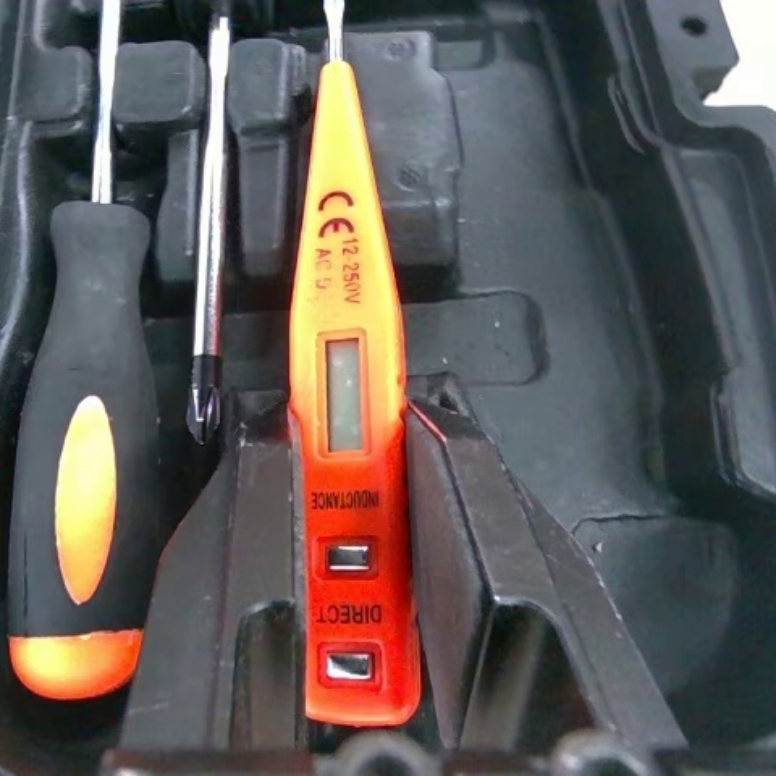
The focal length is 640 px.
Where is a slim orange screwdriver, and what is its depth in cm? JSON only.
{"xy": [343, 388], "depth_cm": 9.0}
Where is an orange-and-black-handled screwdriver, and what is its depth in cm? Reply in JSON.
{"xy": [81, 484], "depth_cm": 9.5}
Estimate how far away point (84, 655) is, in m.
0.090
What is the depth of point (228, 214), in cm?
11.5
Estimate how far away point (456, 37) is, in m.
0.139
